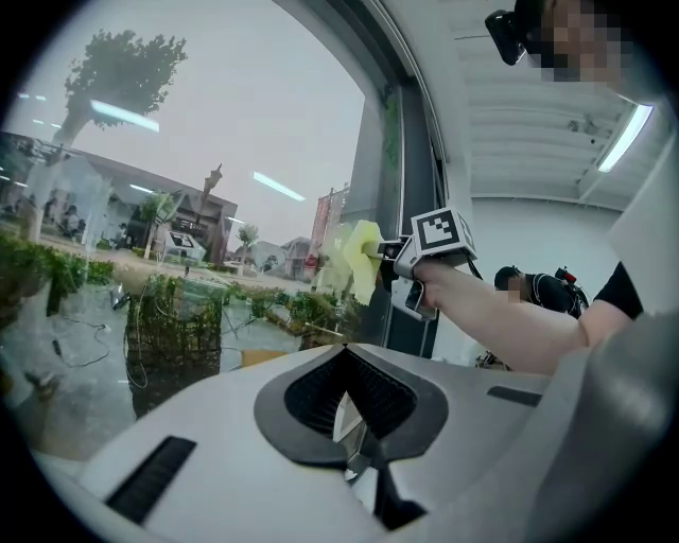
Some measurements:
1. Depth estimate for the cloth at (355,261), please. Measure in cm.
31.3 centimetres
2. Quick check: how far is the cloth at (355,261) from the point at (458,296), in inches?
7.4 inches
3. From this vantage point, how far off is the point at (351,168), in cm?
57.3 centimetres
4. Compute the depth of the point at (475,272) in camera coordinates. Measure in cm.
19.9 centimetres
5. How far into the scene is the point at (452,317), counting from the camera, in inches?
7.9 inches
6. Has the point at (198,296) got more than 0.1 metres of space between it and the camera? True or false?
true
